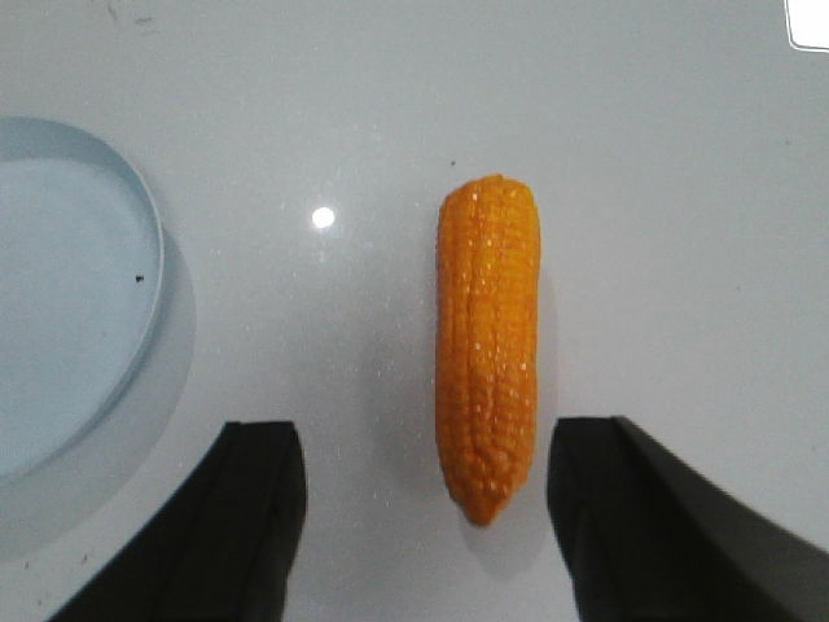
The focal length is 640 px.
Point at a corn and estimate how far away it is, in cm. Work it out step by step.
Position in the image: (487, 230)
Edges: (485, 525), (489, 176)
Span in pixels = sqrt((489 - 485)^2 + (525 - 176)^2) = 349 px
True span: about 13.7 cm
Depth = focal length * true span / span in pixels = 640 * 13.7 / 349 = 25.1 cm
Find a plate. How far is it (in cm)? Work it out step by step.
Position in the image: (82, 242)
Edges: (82, 131), (82, 436)
Span in pixels = 436 - 131 = 305 px
True span: about 14.7 cm
Depth = focal length * true span / span in pixels = 640 * 14.7 / 305 = 30.8 cm
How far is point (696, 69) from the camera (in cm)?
33.6
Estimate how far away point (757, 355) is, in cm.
27.5
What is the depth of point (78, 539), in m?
0.256
